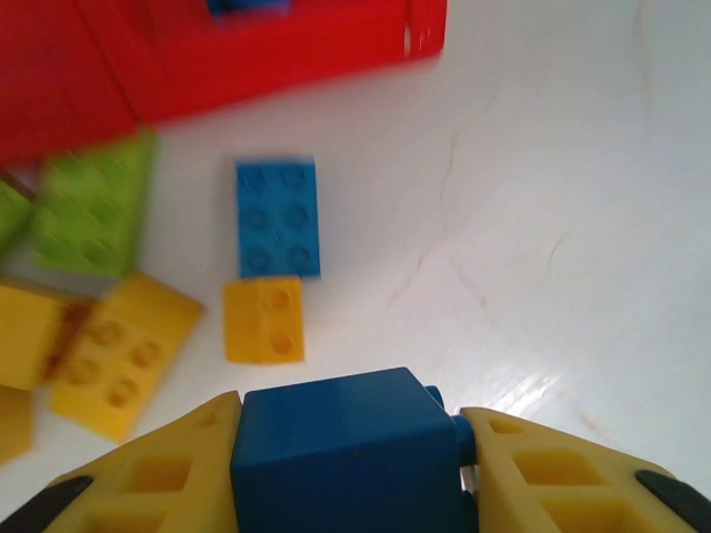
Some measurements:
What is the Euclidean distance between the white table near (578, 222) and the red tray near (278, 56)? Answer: 155mm
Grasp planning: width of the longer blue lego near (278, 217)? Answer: 31mm
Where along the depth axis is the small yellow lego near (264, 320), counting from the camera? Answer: 161mm
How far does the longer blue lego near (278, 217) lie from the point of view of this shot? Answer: 173mm
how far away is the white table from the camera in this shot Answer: 210mm
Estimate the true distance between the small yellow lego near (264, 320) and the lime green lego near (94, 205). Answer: 79mm
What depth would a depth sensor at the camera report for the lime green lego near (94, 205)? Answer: 165mm
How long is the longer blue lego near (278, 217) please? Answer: 46mm
